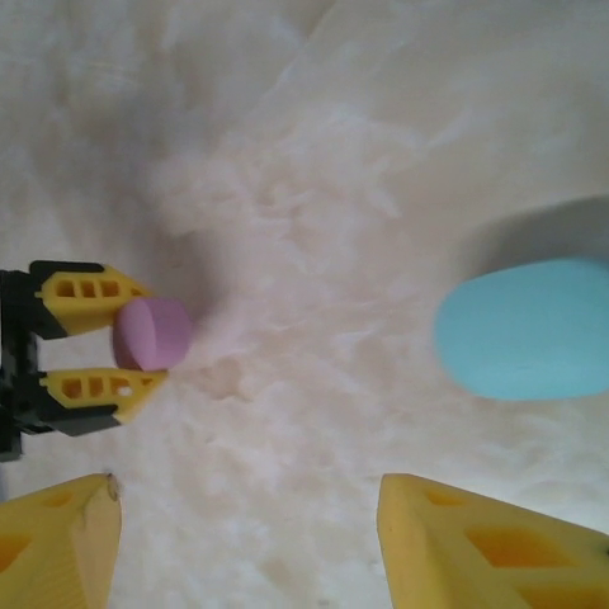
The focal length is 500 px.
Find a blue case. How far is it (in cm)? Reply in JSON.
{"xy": [544, 330], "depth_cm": 14.3}
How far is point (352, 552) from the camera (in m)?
0.24
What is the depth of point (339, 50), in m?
0.21
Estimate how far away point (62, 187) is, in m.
0.42
